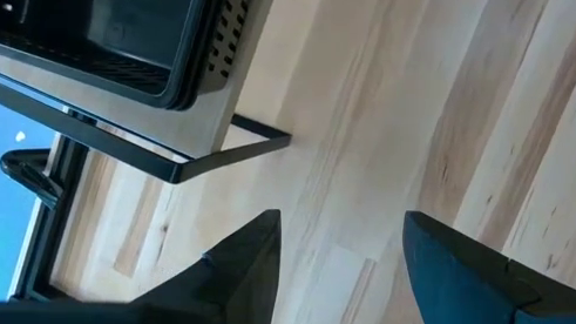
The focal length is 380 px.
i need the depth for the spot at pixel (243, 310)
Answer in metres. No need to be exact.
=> About 0.07 metres
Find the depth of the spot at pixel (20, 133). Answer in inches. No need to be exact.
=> About 60 inches
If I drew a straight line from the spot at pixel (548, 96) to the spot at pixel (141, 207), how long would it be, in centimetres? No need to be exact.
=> About 39 centimetres
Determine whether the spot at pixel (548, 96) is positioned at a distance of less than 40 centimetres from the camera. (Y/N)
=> Y
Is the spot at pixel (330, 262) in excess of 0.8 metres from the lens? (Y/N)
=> N
